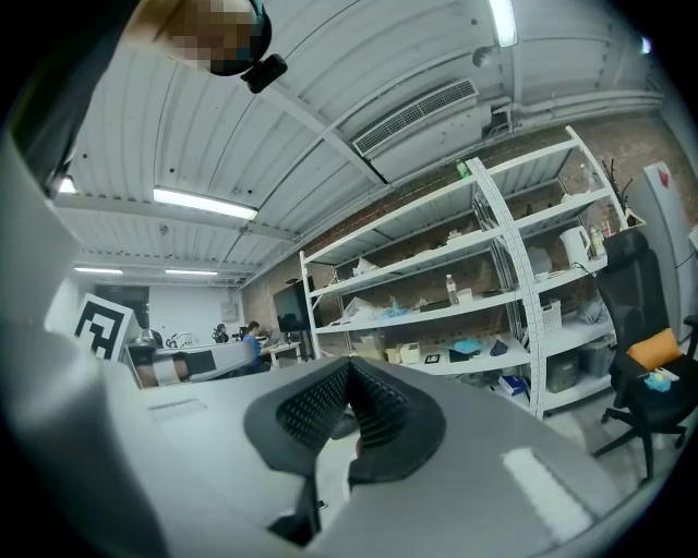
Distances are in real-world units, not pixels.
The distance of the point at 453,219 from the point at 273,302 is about 3757 mm.
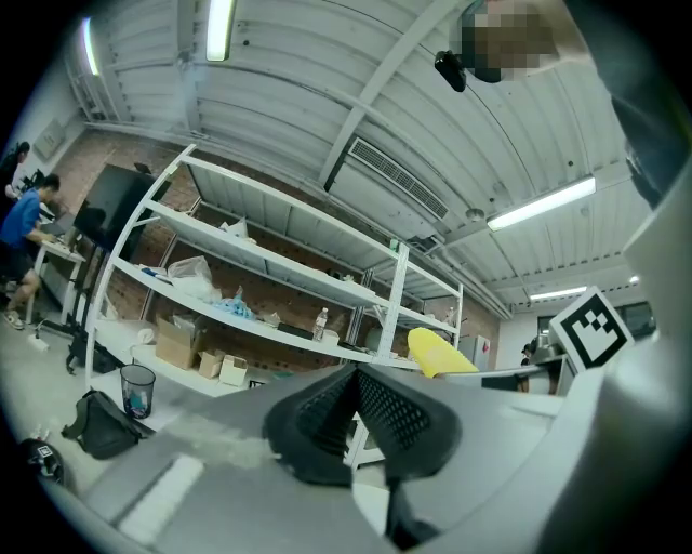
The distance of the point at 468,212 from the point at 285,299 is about 1910 mm.
